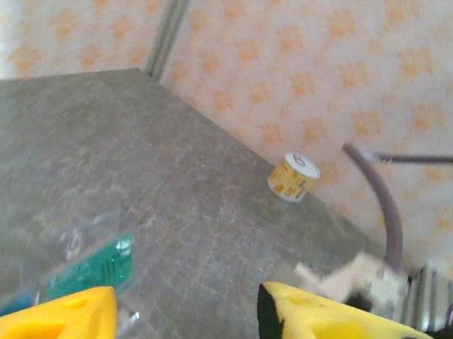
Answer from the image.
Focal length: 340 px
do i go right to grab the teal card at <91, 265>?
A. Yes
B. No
B. No

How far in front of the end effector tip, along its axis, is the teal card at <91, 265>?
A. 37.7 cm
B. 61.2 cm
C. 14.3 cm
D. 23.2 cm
C. 14.3 cm

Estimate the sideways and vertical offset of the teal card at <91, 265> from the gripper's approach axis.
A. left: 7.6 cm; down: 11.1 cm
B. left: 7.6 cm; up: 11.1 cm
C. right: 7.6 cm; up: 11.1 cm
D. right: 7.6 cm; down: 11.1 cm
A. left: 7.6 cm; down: 11.1 cm

